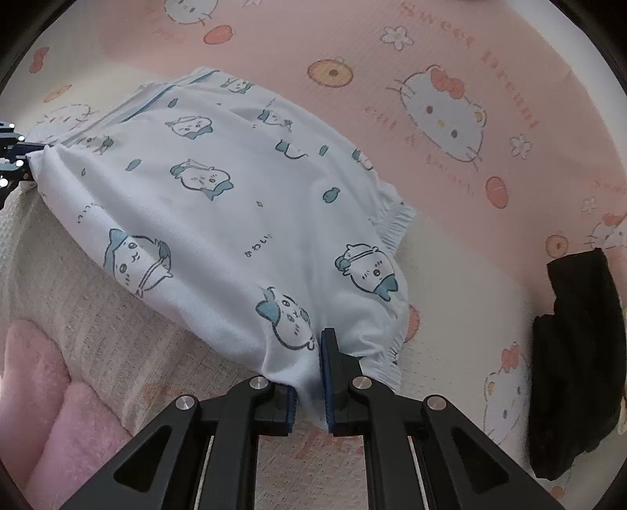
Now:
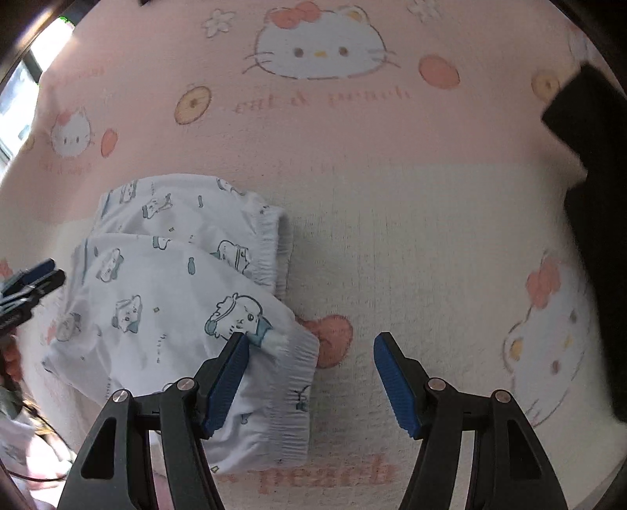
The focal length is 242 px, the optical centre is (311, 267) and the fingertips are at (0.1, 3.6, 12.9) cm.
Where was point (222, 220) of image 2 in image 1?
[347, 181]
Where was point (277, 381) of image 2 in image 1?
[389, 335]
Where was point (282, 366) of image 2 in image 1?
[395, 326]
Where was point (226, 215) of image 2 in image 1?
[353, 181]
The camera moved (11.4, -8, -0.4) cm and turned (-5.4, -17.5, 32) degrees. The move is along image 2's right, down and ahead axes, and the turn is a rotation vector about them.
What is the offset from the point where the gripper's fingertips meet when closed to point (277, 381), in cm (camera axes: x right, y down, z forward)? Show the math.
Same point in image 1: (389, 335)
Lens distortion: small
Corrected for the turn = (389, 335) rotated by (5.4, 17.5, -32) degrees = (501, 240)
Disparity in x = 501 - 277 = 224 px
Pixels from centre = 501 - 311 = 190 px
Depth = (focal length * move right - pixels from centre * move ahead) / disparity = (242 * 11.4 - 190 * (-0.4)) / 224 = (2758.8 - (-76)) / 224 = 2834.8 / 224 = 12.7 cm
Right of the camera: about -2.0 cm
Down from the camera: about 6.5 cm
From the fingertips = (right, down, depth) - fingertips = (-2.0, 6.5, 12.7) - (0.1, 3.6, 12.9) = (-2.1, 2.9, -0.2) cm
If I closed now, would that point be between the fingertips? no
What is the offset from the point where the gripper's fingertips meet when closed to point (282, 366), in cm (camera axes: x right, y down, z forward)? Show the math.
Same point in image 1: (395, 326)
Lens distortion: small
Corrected for the turn = (395, 326) rotated by (5.4, 17.5, -32) degrees = (503, 227)
Disparity in x = 503 - 282 = 221 px
Pixels from centre = 503 - 311 = 192 px
Depth = (focal length * move right - pixels from centre * move ahead) / disparity = (242 * 11.4 - 192 * (-0.4)) / 221 = (2758.8 - (-76.8)) / 221 = 2835.6 / 221 = 12.8 cm
Right of the camera: about -1.7 cm
Down from the camera: about 5.6 cm
From the fingertips = (right, down, depth) - fingertips = (-1.7, 5.6, 12.8) - (0.1, 3.6, 12.9) = (-1.8, 2.0, -0.1) cm
If I closed now, would that point be between the fingertips? no
